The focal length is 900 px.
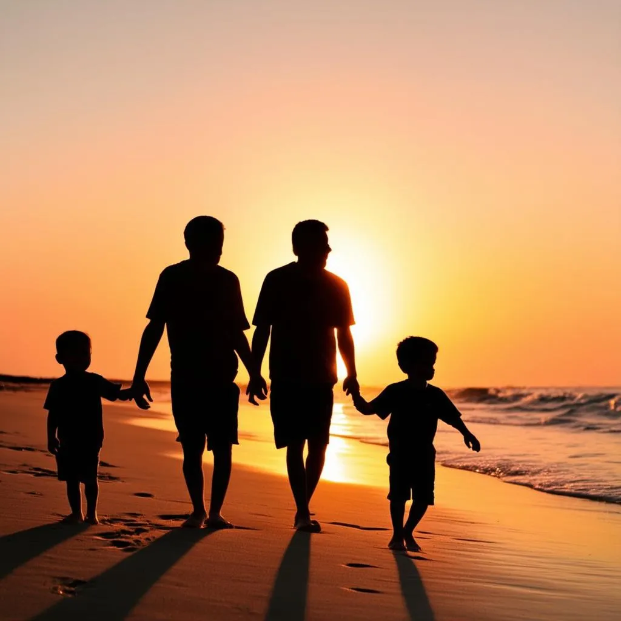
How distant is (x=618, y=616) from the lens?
3770mm

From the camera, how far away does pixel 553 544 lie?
234 inches

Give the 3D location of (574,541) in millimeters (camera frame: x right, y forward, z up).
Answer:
(1816, 6172, -1591)

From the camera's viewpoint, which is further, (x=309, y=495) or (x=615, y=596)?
(x=309, y=495)

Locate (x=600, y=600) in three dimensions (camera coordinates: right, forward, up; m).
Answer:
(1.32, 4.11, -1.32)

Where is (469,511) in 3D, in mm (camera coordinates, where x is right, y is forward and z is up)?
(1330, 7496, -1679)

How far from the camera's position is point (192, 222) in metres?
5.27

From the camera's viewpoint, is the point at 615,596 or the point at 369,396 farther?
the point at 369,396

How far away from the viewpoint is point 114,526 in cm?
480

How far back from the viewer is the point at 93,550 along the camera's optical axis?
13.1 feet

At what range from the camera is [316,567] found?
160 inches

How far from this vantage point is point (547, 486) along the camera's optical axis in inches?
383

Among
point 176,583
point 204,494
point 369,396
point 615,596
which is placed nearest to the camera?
point 176,583

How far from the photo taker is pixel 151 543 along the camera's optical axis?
14.2 ft

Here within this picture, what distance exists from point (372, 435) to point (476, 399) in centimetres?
2451

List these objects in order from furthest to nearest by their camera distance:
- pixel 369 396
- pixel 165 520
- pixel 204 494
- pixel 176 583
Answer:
pixel 369 396
pixel 204 494
pixel 165 520
pixel 176 583

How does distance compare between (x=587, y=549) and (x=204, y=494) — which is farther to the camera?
(x=204, y=494)

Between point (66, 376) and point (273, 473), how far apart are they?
187 inches

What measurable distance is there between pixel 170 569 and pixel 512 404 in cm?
3269

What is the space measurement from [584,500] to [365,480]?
226cm

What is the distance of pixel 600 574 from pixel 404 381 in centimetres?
150

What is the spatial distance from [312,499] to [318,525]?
2301mm

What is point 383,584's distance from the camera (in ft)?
12.6
